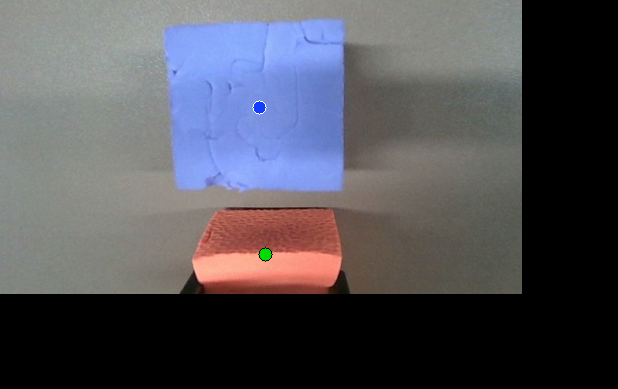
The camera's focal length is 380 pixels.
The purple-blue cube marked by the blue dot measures 6.0 centimetres across.
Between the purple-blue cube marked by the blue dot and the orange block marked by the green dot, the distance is 5.5 centimetres.
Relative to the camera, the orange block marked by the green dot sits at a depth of 14.4 centimetres.
